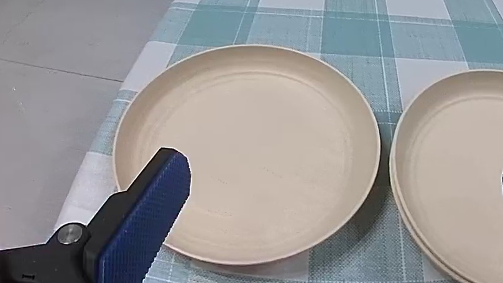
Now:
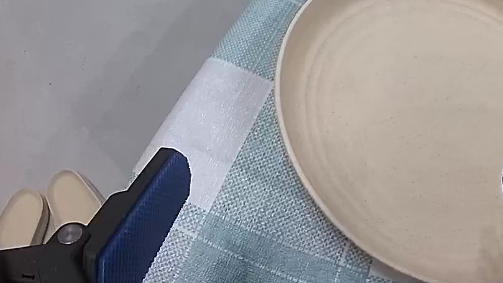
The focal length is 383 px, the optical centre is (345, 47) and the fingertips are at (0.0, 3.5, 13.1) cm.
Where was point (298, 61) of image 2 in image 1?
[131, 143]
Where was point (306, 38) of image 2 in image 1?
[135, 127]
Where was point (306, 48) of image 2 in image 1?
[136, 133]
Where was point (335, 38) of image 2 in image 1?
[157, 121]
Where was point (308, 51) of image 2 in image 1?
[138, 135]
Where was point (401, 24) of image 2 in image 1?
[203, 99]
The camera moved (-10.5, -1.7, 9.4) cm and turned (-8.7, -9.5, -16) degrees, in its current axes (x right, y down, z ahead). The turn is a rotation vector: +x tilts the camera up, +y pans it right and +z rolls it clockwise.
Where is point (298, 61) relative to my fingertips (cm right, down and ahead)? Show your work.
In image 1: (131, 143)
Lens distortion: too large to triangulate
Depth by eye ≈ 19.2 cm
Right of the camera = (x - centre x) × depth / focal length = (298 - 345) × 19.2 / 383 = -2.4 cm
Down from the camera = (y - centre y) × depth / focal length = (61 - 47) × 19.2 / 383 = 0.7 cm
Offset = (right, down, depth) - fingertips = (-2.4, 0.7, 19.2) - (0.0, 3.5, 13.1) = (-2.4, -2.8, 6.1) cm
If I closed now, would that point be between the fingertips? no
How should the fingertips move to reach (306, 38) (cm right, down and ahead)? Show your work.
In image 1: (135, 127)
Lens distortion: too large to triangulate
Depth by eye ≈ 20.0 cm
Right of the camera = (x - centre x) × depth / focal length = (306 - 345) × 20.0 / 383 = -2.0 cm
Down from the camera = (y - centre y) × depth / focal length = (38 - 47) × 20.0 / 383 = -0.5 cm
Offset = (right, down, depth) - fingertips = (-2.0, -0.5, 20.0) - (0.0, 3.5, 13.1) = (-2.0, -4.0, 6.9) cm
If I closed now, would that point be between the fingertips? no
